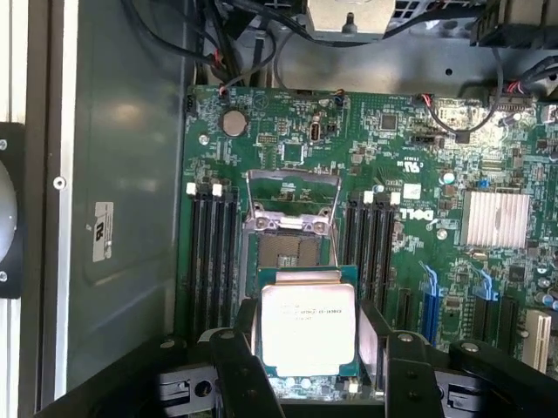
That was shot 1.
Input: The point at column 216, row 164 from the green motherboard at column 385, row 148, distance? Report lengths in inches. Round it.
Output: 5
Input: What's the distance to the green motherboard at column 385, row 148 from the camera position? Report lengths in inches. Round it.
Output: 11
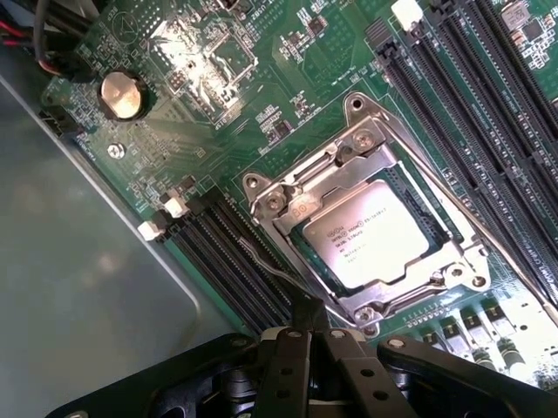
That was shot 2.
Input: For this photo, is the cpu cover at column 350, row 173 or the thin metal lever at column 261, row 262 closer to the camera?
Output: cpu cover
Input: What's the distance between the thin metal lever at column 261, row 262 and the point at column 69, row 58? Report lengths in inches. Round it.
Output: 5
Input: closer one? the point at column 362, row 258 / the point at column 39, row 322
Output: point at column 39, row 322
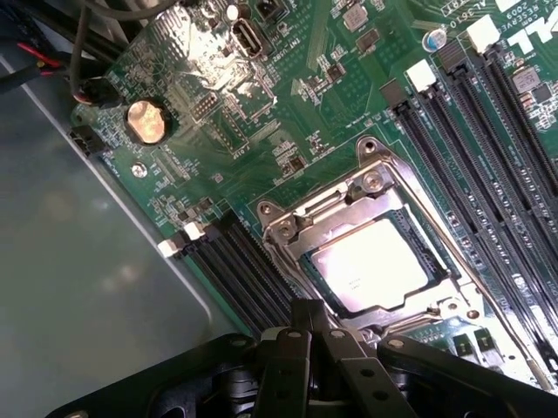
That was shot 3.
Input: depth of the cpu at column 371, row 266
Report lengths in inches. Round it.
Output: 6
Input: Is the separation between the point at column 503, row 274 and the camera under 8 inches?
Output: Yes
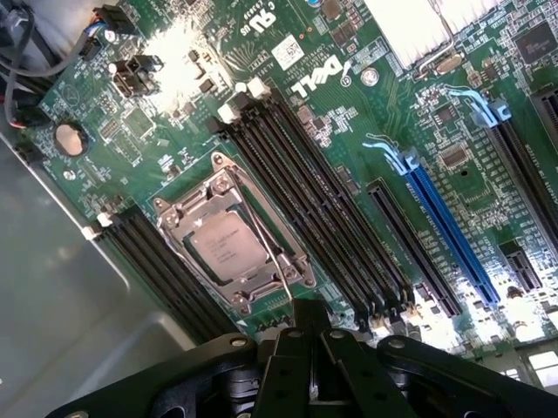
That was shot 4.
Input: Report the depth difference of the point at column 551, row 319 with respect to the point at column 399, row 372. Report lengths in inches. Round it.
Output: 4
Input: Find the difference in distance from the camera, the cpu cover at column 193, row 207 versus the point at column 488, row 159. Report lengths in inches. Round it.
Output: 2
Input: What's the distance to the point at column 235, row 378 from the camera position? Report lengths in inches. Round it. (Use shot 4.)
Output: 4
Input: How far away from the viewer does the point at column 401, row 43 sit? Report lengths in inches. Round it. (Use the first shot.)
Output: 11
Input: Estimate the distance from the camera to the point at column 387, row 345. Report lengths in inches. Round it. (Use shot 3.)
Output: 4
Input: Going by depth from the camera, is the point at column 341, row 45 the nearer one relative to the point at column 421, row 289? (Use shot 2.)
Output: Yes
